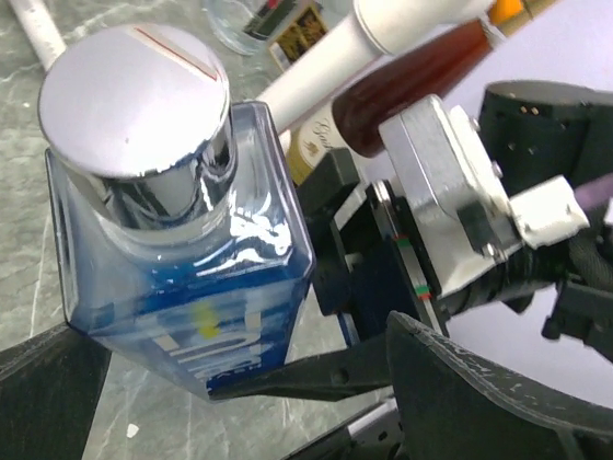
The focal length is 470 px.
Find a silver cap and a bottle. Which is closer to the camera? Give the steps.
Silver cap: at (135, 92), depth ≈ 8.1 cm
Bottle: at (183, 249), depth ≈ 10.8 cm
Compare the depths: 8.1 < 10.8
Answer: silver cap
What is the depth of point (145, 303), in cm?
10.9
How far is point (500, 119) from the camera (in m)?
0.231
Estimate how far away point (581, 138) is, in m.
0.220
